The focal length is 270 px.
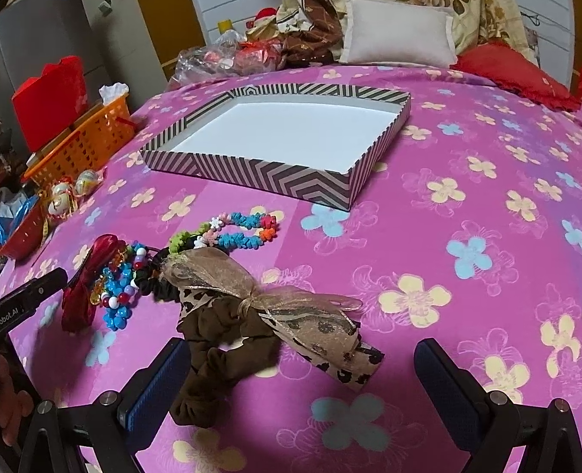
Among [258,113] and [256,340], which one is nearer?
[256,340]

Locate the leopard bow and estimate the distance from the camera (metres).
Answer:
[278, 316], 0.124 metres

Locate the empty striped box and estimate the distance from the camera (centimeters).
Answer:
[283,174], 21.7 centimeters

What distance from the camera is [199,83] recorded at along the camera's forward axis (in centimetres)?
75.8

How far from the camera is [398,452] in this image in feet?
0.296

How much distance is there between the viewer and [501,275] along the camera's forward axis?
0.142 m

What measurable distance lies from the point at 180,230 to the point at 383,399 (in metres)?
0.221

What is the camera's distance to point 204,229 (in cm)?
21.9

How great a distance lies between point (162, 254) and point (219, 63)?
37.88 inches

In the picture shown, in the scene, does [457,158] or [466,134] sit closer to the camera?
[457,158]

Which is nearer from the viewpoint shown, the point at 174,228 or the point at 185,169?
the point at 174,228

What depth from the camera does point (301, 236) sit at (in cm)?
20.3

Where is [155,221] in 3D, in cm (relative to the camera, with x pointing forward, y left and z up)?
(26.4, 14.8, 1.9)

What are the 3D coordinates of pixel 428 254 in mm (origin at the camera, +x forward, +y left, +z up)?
(168, -96, -11)

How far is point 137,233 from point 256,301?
0.659ft

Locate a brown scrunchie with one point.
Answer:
(218, 355)

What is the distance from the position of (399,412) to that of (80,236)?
424mm

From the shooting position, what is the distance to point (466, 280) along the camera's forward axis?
5.80 inches

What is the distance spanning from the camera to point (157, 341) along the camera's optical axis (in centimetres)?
16.3

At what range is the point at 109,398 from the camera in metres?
0.057
